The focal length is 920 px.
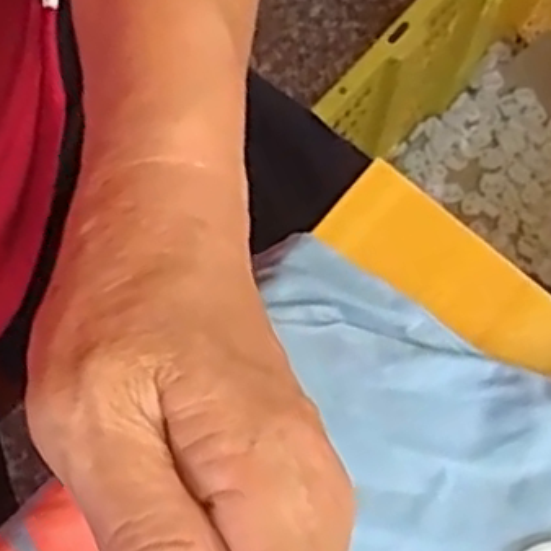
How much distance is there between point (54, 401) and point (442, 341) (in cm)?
15.8

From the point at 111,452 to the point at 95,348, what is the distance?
21 millimetres

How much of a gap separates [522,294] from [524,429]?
48 mm

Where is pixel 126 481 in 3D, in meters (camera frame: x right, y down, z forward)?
(-0.028, 0.039, 0.168)

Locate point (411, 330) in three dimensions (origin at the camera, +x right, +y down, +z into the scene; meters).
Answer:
(0.044, 0.018, 0.299)

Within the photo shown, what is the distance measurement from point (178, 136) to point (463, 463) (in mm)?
139

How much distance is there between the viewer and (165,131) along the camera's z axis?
0.22 m

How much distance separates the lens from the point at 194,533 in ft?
0.55

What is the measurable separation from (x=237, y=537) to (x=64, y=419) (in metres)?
0.04

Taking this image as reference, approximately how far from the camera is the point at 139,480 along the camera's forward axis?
0.17 meters

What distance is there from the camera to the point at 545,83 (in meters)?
0.91

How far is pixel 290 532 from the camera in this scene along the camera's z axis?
0.17m

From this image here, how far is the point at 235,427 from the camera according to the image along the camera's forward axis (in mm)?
173

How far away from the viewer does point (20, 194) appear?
38.4cm

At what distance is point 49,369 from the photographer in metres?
0.18

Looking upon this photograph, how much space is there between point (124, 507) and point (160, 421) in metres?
0.02

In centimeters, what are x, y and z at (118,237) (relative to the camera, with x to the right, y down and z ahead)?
(-3.4, -0.8, 20.1)

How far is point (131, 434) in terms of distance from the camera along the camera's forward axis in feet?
0.57
